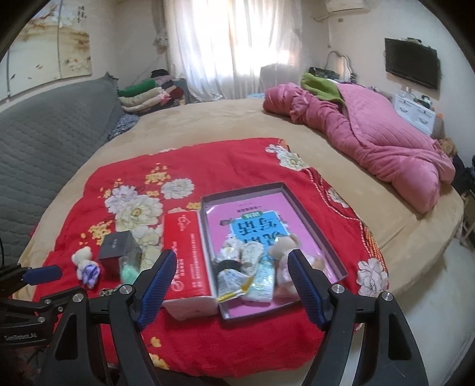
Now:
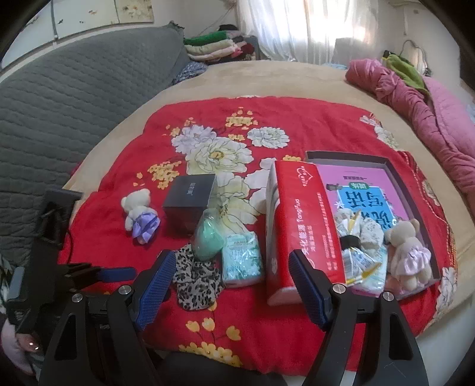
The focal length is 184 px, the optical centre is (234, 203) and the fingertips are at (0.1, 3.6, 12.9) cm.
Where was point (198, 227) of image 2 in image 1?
[120, 271]
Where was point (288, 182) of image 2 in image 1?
[169, 230]
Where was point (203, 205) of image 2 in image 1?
[121, 255]
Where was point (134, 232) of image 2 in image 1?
[84, 280]
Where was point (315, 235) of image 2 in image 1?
[185, 265]
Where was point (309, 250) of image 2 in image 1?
[179, 275]
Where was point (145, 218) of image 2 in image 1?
[89, 268]
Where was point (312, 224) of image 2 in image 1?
[184, 258]
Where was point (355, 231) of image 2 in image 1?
[231, 256]
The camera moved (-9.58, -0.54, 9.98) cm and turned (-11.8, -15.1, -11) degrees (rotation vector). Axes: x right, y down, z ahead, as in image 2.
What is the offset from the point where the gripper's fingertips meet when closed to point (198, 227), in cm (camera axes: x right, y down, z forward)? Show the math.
In image 1: (120, 271)
Lens distortion: too large to triangulate
Depth ≈ 24.3 cm
Right of the camera = (x - centre x) × depth / focal length = (198 - 234) × 24.3 / 184 = -4.8 cm
Down from the camera = (y - centre y) × depth / focal length = (227 - 203) × 24.3 / 184 = 3.2 cm
Offset = (right, down, depth) - fingertips = (-4.8, 3.2, 24.3) - (0.1, 3.6, 12.9) = (-4.9, -0.4, 11.4) cm
If I closed now, would that point be between the fingertips? no
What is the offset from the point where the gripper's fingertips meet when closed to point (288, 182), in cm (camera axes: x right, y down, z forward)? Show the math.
In image 1: (169, 230)
Lens distortion: too large to triangulate
Depth ≈ 22.1 cm
Right of the camera ≈ 6.8 cm
Down from the camera ≈ -2.6 cm
Offset = (right, down, depth) - fingertips = (6.8, -2.6, 22.1) - (0.1, 3.6, 12.9) = (6.7, -6.2, 9.2) cm
If I closed now, would that point be between the fingertips? no
